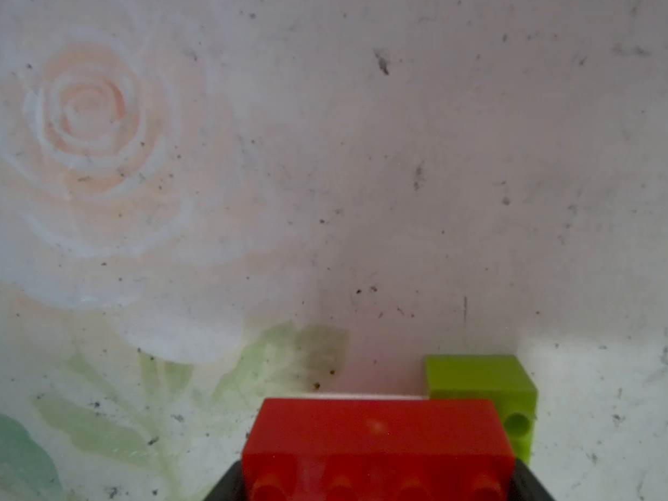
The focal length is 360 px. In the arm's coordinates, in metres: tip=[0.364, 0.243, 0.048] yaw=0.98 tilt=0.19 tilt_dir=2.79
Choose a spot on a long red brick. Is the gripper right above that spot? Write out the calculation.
Long red brick: at (374, 435)
Going straight down, the gripper lands at: (381, 475)
Gap right in the image ≈ -0.001 m
Gap up in the image ≈ 0.015 m
Image right, in the arm's axes = (cos(yaw), sin(yaw)) = (cos(0.98), sin(0.98)) = (0.557, 0.830)
Image up, in the arm's axes = (-sin(yaw), cos(yaw)) = (-0.830, 0.557)
Move = gap right · image right + gap up · image up = -0.001 · (0.557, 0.830) + 0.015 · (-0.830, 0.557) = (-0.013, 0.008) m
New position = tip + move = (0.364, 0.243) + (-0.013, 0.008) = (0.351, 0.251) m
Distance to move = √((-0.013)² + 0.008²) = 0.015 m
Lined up (within 0.02 m)? 0.015 < 0.02, so yes
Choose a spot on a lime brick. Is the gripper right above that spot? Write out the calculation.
Lime brick: at (482, 377)
Going straight down, the gripper lands at: (381, 475)
Gap right in the image ≈ 0.030 m
Gap up in the image ≈ 0.013 m
Image right, in the arm's axes = (cos(yaw), sin(yaw)) = (cos(0.98), sin(0.98)) = (0.557, 0.830)
Image up, in the arm's axes = (-sin(yaw), cos(yaw)) = (-0.830, 0.557)
Move = gap right · image right + gap up · image up = 0.030 · (0.557, 0.830) + 0.013 · (-0.830, 0.557) = (0.006, 0.032) m
New position = tip + move = (0.364, 0.243) + (0.006, 0.032) = (0.370, 0.275) m
Distance to move = √(0.006² + 0.032²) = 0.033 m
Lined up (within 0.02 m)? 0.033 ≥ 0.02, so no
